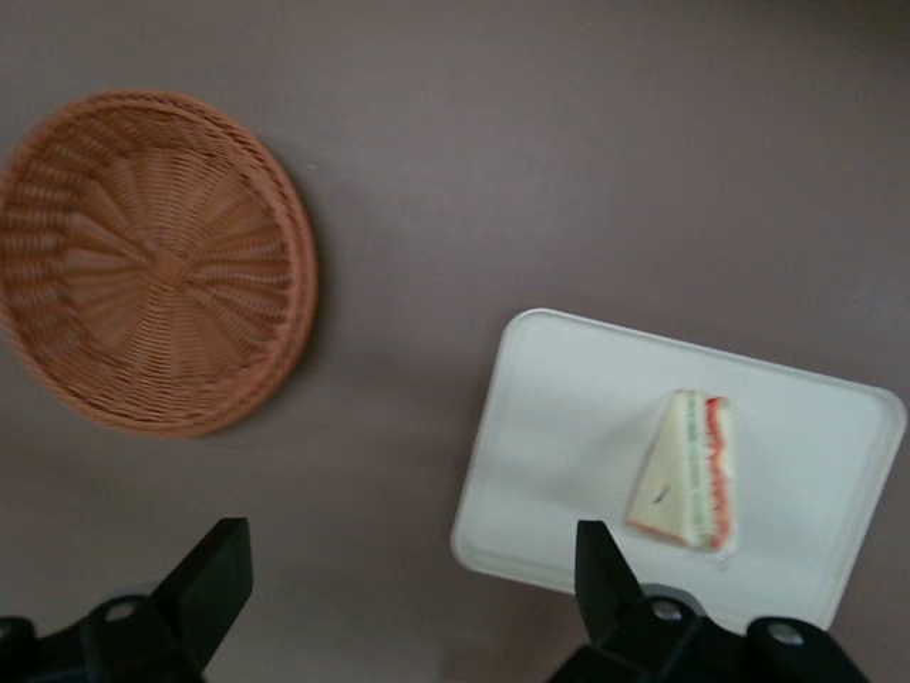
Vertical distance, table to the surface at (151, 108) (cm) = 5.8
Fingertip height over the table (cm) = 36.3
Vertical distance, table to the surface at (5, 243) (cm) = 4.7
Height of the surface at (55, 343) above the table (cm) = 3.3
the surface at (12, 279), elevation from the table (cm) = 4.3
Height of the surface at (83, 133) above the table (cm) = 4.4
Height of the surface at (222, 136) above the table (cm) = 6.0
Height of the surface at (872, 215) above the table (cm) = 0.0
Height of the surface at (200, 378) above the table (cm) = 1.5
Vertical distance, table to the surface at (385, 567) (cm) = 0.0
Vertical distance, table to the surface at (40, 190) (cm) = 3.7
